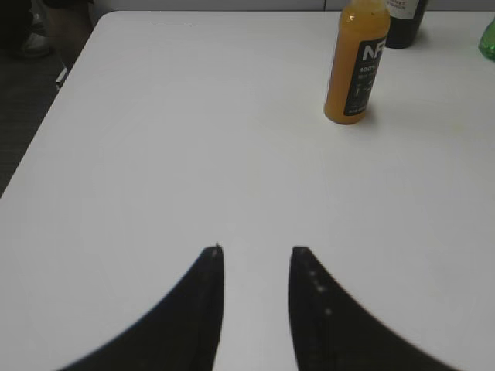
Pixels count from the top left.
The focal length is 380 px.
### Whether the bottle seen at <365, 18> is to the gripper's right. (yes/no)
Yes

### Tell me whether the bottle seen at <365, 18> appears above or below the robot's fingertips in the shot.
Above

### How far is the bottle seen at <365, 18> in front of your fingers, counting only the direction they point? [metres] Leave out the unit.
0.259

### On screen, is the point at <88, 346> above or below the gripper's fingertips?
Below

